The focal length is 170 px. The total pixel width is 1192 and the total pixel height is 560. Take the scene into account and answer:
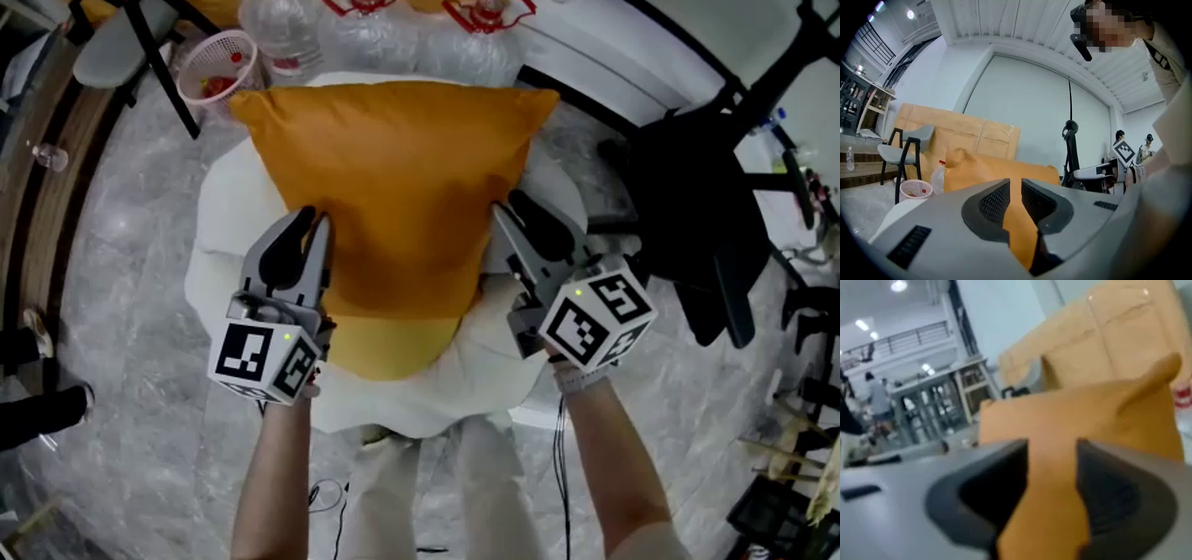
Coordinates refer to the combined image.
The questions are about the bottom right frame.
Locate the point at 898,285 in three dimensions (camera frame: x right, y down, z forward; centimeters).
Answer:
(-440.2, -413.6, 434.2)

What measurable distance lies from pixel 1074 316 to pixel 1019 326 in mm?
761

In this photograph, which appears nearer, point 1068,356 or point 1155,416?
point 1155,416

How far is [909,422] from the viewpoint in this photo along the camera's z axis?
2.416m

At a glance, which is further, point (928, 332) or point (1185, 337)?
point (928, 332)

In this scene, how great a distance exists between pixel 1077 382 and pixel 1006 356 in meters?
1.114

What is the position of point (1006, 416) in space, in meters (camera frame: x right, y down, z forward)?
(-0.015, -0.006, 0.276)

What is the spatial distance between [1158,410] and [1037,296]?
123.9 centimetres

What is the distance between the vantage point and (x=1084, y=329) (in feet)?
2.507

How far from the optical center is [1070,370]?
1043 millimetres

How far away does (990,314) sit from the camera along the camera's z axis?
190.9cm

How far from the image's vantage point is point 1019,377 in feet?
5.861

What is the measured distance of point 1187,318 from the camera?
0.443 m

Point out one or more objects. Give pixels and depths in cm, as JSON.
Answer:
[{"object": "cushion", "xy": [1103, 412], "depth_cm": 14.4}]

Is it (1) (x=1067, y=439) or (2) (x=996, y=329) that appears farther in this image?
(2) (x=996, y=329)

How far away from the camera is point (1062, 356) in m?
1.042

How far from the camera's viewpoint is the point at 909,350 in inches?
239.60

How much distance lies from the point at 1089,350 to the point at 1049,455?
2.744ft
